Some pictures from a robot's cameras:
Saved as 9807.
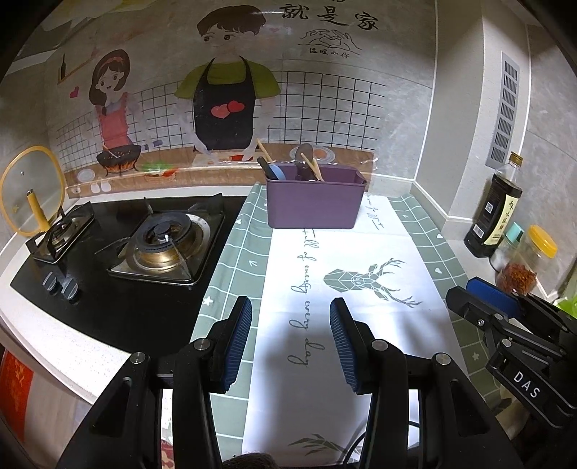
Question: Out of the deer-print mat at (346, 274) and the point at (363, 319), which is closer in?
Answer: the point at (363, 319)

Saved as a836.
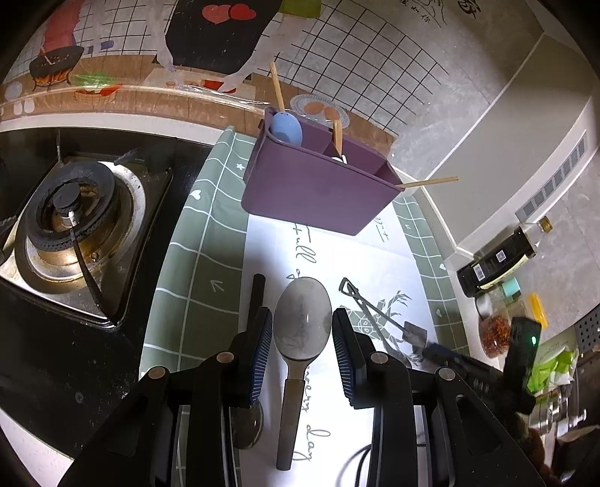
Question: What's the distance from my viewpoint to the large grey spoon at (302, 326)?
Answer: ~12.0cm

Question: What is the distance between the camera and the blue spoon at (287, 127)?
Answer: ~19.1cm

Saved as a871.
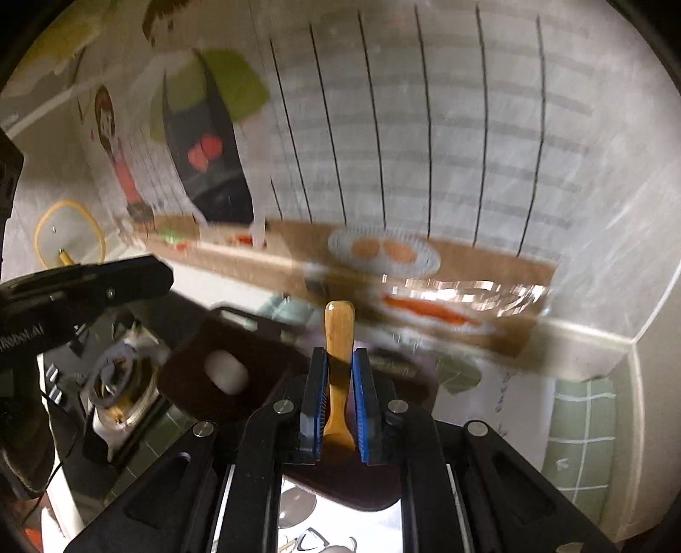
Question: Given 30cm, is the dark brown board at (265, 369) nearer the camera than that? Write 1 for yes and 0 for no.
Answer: 1

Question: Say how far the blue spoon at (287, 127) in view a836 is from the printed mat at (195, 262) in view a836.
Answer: ~15.0cm

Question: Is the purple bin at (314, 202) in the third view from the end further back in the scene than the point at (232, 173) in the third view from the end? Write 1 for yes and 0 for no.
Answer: 0

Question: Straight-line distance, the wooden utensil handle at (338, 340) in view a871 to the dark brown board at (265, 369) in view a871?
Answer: ~8.0cm

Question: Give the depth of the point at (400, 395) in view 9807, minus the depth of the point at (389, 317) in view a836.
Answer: -23.2cm

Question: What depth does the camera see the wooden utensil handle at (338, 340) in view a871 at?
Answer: ~11.6cm

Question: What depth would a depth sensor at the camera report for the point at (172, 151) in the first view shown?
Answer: ~53.1cm

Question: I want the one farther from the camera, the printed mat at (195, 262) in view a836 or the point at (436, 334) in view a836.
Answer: the point at (436, 334) in view a836

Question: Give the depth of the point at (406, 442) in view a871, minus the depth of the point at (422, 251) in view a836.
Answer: -35.4cm

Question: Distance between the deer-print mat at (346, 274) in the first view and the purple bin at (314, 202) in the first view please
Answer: ~14.5cm

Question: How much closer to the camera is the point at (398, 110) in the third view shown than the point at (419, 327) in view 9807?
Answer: 11.8cm

